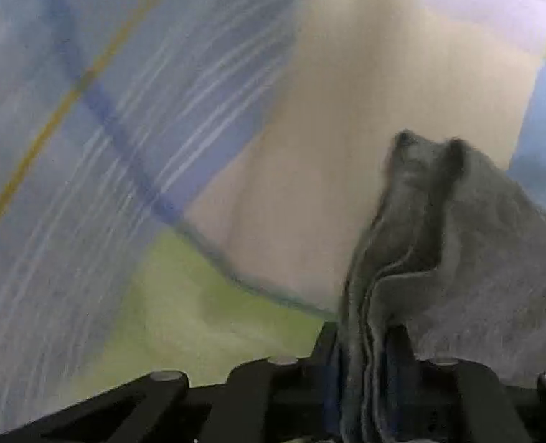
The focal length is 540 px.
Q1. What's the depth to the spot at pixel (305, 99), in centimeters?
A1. 20.7 cm

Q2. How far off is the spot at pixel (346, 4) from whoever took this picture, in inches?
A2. 8.9 in

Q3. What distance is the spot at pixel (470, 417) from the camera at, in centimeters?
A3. 7.7 cm

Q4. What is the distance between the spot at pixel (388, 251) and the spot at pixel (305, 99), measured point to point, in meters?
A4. 0.081 m

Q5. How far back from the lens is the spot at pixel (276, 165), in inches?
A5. 7.7 in

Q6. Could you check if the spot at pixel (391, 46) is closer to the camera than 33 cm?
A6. Yes

